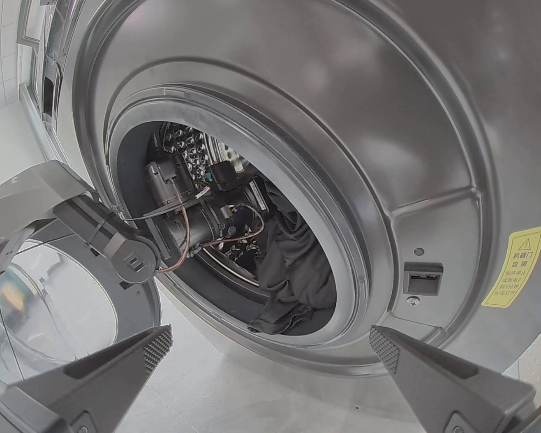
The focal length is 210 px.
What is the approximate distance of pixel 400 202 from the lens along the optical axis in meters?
0.091

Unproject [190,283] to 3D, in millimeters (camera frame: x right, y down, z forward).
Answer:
(-133, 111, 334)

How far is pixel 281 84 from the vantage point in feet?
0.280

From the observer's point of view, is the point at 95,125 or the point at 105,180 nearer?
the point at 95,125

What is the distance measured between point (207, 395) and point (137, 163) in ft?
2.119

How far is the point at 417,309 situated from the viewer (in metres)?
0.119

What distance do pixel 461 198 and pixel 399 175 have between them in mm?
29

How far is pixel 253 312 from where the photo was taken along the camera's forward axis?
327 mm

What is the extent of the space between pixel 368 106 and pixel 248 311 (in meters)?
0.331

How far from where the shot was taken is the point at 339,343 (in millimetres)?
195

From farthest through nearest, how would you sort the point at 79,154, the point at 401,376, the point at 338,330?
the point at 79,154
the point at 338,330
the point at 401,376

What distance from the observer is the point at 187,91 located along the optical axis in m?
0.107

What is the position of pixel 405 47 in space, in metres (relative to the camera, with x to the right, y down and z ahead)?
(0.045, -0.056, 0.052)

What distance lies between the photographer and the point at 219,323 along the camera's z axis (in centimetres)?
34.8

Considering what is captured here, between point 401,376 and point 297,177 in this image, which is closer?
point 401,376

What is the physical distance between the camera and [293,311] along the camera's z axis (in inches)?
11.06

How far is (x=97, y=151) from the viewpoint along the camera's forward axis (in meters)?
0.224

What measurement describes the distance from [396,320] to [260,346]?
0.873 feet

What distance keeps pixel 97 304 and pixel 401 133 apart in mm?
458

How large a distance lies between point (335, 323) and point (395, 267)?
3.59 inches

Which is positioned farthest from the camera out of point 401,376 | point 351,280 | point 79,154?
point 79,154

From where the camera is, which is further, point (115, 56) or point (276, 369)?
point (276, 369)

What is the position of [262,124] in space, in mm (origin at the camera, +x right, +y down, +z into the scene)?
(-4, -46, 101)
